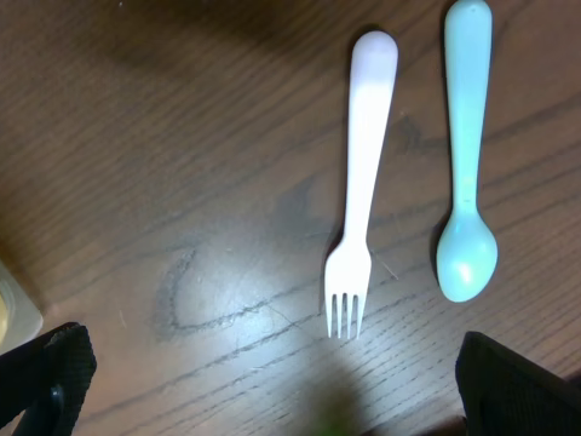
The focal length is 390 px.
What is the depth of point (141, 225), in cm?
21.5
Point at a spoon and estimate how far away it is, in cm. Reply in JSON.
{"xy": [466, 159], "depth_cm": 20.3}
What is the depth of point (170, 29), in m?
0.189
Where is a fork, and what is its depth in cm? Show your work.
Pixel: (357, 182)
Endpoints: (339, 337), (377, 30)
Size in pixels = √((377 − 339)² + (337 − 30)²) = 309 px
Real size ≈ 16.8 cm
Distance = focal length × real size ÷ size in pixels = 390 × 16.8 ÷ 309 = 21.2 cm
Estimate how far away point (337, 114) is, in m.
0.201
